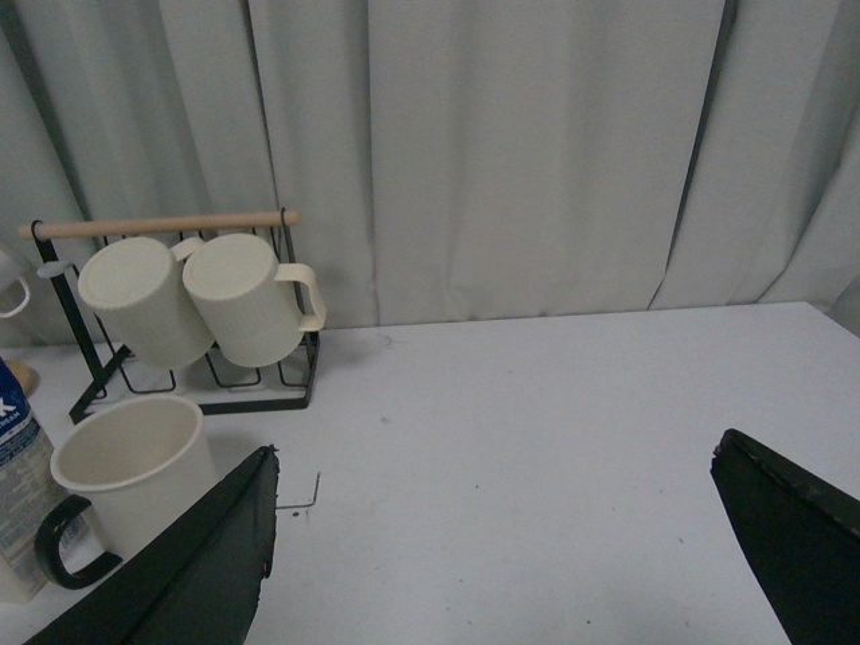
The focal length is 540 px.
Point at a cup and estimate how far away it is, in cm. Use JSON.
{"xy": [237, 282], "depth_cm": 42.6}
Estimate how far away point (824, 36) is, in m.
0.487
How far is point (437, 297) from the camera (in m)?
0.636
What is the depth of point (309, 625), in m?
0.338
